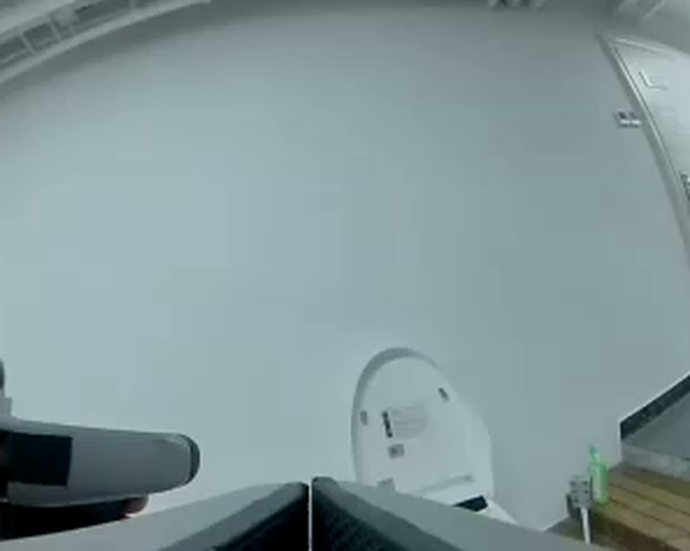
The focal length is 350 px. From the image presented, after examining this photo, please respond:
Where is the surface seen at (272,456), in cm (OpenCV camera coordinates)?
(-22.9, 59.3, 104.2)

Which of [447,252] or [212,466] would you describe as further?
[447,252]

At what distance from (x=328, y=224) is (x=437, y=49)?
1.041 metres

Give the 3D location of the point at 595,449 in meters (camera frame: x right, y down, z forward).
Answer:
(0.987, 0.648, 1.127)

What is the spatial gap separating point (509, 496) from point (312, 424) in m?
0.852

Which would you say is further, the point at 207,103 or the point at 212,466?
the point at 207,103

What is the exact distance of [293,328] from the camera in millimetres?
1137

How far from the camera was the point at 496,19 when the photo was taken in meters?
1.636

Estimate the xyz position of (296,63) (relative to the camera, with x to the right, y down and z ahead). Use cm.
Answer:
(-18.7, -88.3, 134.8)

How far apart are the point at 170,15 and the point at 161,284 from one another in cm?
125.1

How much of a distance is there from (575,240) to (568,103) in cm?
76.3

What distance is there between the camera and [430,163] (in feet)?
4.465

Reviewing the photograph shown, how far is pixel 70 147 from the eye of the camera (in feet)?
3.642

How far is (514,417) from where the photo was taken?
1.231m

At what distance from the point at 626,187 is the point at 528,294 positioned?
3.077 ft

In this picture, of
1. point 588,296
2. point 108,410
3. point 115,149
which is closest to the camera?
point 108,410

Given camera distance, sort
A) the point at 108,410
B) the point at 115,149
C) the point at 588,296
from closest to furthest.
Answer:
the point at 108,410 < the point at 115,149 < the point at 588,296

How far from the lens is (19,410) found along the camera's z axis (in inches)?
35.39

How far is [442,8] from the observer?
1.576 metres

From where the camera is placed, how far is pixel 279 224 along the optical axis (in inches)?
47.23

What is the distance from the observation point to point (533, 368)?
1282mm

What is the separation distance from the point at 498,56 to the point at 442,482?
6.180 ft

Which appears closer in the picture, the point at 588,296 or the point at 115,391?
the point at 115,391
